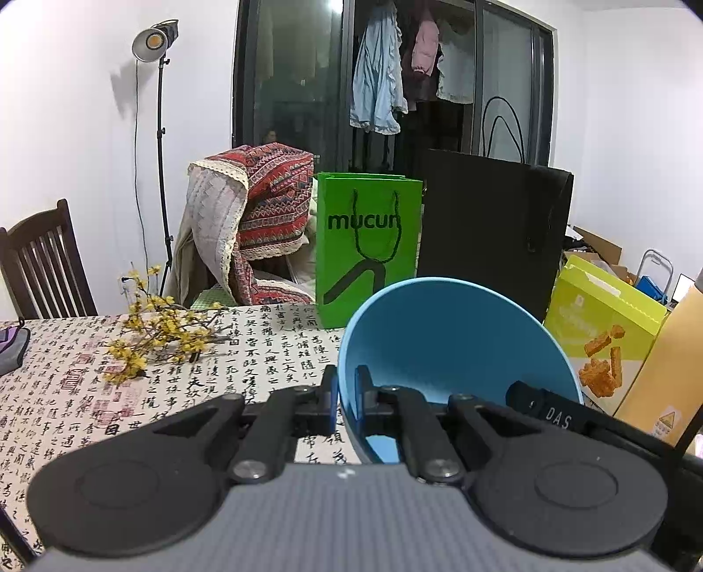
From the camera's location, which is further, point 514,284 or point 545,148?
point 545,148

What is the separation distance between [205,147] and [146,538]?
1935mm

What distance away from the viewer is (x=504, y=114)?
6.737 feet

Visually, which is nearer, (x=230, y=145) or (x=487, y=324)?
(x=487, y=324)

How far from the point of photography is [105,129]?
114.1 centimetres

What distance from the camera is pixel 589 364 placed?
43.2 cm

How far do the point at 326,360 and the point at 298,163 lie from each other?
85.5 centimetres

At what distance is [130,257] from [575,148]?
11.031ft

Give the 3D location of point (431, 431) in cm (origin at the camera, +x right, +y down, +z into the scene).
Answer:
(2.1, 3.4, 7.4)

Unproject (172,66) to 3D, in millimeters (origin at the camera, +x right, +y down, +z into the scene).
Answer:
(-935, -1201, 1253)

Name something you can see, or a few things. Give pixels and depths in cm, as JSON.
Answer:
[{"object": "black paper bag", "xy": [492, 229], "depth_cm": 52.3}]

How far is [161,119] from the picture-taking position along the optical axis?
1341 mm

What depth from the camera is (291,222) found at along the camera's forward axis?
1087mm

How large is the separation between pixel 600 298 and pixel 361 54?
269.9 centimetres

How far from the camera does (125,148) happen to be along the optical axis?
1384 mm

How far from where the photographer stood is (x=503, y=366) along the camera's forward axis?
209 millimetres

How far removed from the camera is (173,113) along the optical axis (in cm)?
137.8

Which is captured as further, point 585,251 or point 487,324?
point 585,251
